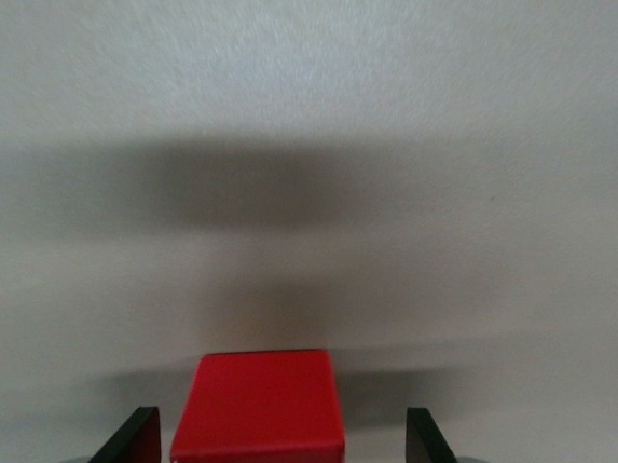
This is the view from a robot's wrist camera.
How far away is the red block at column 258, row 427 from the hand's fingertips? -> Around 46 millimeters
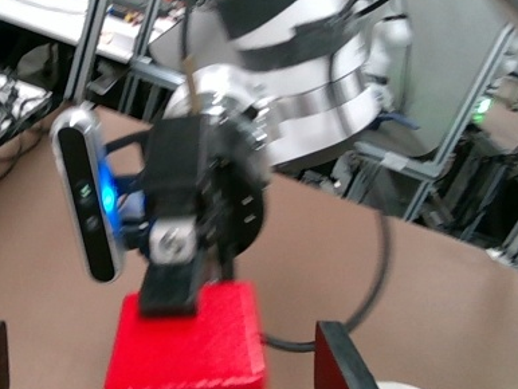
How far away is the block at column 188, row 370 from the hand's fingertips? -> Around 102 millimeters
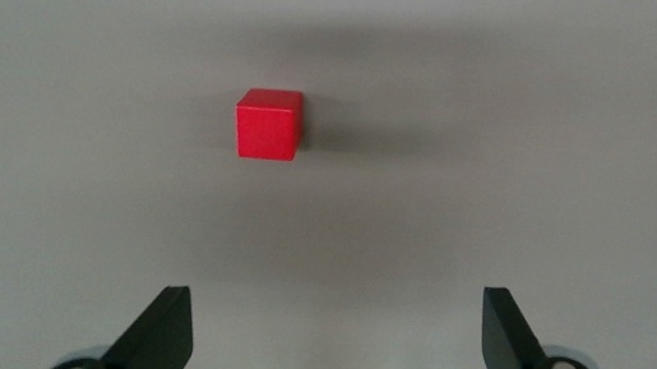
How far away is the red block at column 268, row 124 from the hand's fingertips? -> Around 269 millimeters
